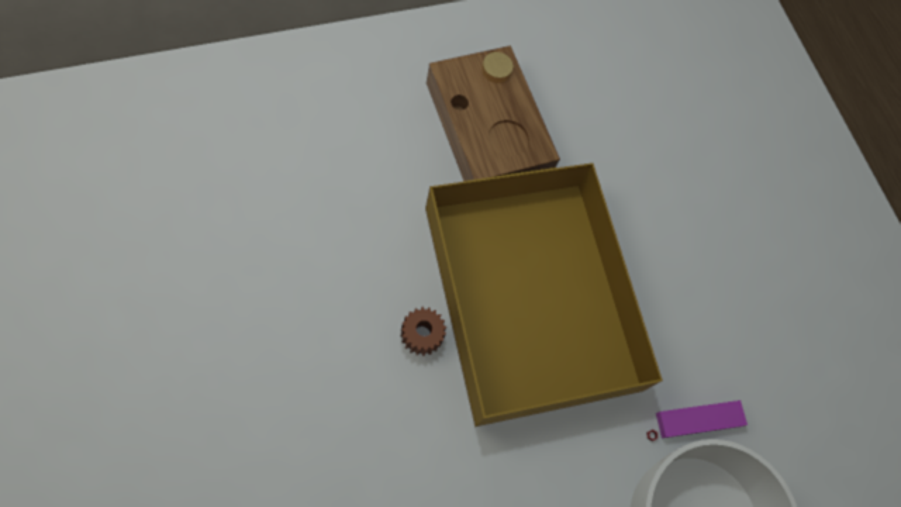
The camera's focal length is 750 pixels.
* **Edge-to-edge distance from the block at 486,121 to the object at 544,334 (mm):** 4
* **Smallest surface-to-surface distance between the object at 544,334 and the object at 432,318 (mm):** 9
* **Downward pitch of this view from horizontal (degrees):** 67
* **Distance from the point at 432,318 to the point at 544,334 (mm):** 114
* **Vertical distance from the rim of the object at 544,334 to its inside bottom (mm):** 49
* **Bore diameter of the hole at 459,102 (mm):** 19
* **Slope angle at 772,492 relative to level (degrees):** 84
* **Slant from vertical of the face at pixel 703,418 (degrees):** 90
